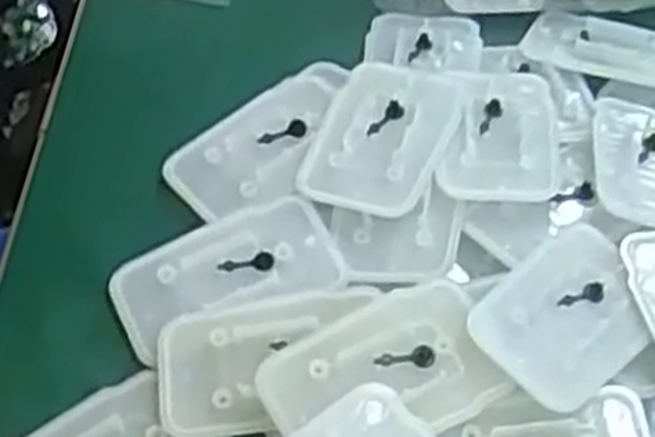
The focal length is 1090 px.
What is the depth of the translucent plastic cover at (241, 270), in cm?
34.1
